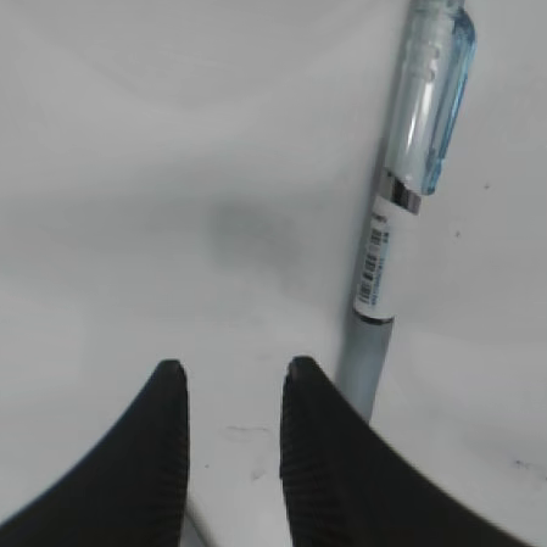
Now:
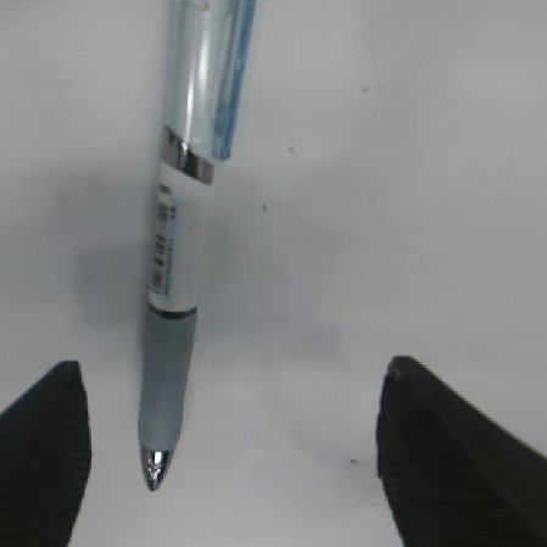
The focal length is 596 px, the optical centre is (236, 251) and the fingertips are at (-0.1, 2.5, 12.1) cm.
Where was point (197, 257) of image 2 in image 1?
[400, 274]
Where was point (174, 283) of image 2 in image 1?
[380, 295]
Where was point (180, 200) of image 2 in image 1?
[393, 227]
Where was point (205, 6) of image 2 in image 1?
[431, 77]
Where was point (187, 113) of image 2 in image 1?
[404, 157]
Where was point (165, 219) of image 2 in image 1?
[378, 242]
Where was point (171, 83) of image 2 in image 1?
[392, 133]
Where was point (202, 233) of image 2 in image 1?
[407, 254]
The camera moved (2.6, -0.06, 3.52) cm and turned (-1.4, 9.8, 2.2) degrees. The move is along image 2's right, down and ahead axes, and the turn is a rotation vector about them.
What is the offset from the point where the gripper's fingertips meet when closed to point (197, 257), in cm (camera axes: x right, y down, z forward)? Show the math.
Match in image 1: (400, 274)
Lens distortion: small
Without the rotation = (400, 274) rotated by (1.4, -9.8, -2.2) degrees = (295, 255)
Shift in x = 295 - 197 = 98 px
Pixels from centre = 295 - 236 = 59 px
Depth = (focal length · move right - pixels from centre · move ahead) / shift = (596 · 2.6 - 59 · 3.52) / 98 = (1549.6 - 207.68) / 98 = 1341.92 / 98 = 13.7 cm
Right of the camera = (x - centre x) · depth / focal length = (197 - 236) · 13.7 / 596 = -0.9 cm
Down from the camera = (y - centre y) · depth / focal length = (257 - 251) · 13.7 / 596 = 0.1 cm
From the fingertips = (right, down, depth) - fingertips = (-0.9, 0.1, 13.7) - (-0.1, 2.5, 12.1) = (-0.8, -2.4, 1.6) cm
Between the fingers? no
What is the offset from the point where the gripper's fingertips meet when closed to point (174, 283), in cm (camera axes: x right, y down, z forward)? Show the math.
Match in image 1: (380, 295)
Lens distortion: small
Without the rotation = (380, 295) rotated by (1.4, -9.8, -2.2) degrees = (277, 276)
Shift in x = 277 - 174 = 103 px
Pixels from centre = 277 - 236 = 41 px
Depth = (focal length · move right - pixels from centre · move ahead) / shift = (596 · 2.6 - 41 · 3.52) / 103 = (1549.6 - 144.32) / 103 = 1405.28 / 103 = 13.6 cm
Right of the camera = (x - centre x) · depth / focal length = (174 - 236) · 13.6 / 596 = -1.4 cm
Down from the camera = (y - centre y) · depth / focal length = (283 - 251) · 13.6 / 596 = 0.7 cm
From the fingertips = (right, down, depth) - fingertips = (-1.4, 0.7, 13.6) - (-0.1, 2.5, 12.1) = (-1.3, -1.8, 1.5) cm
Between the fingers? no
